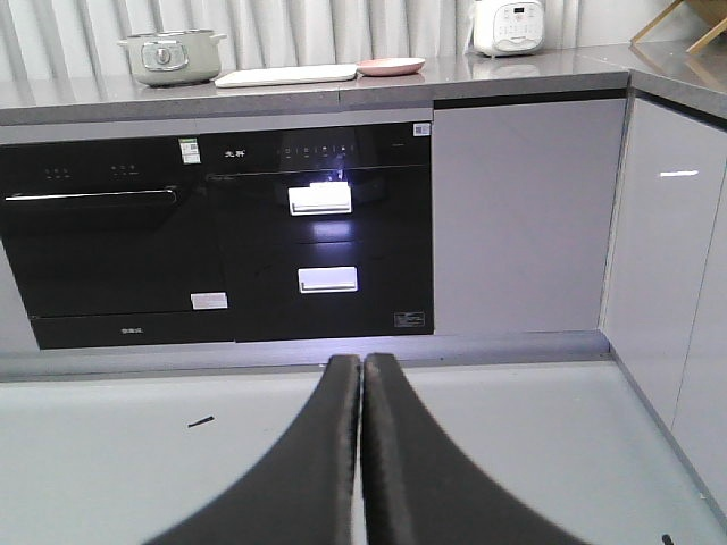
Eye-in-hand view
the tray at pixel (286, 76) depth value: 155.3 centimetres.
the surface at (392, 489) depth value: 7.3 centimetres.
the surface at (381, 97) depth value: 137.0 centimetres.
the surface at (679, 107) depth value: 115.8 centimetres.
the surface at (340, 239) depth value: 152.3 centimetres.
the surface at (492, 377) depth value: 161.6 centimetres.
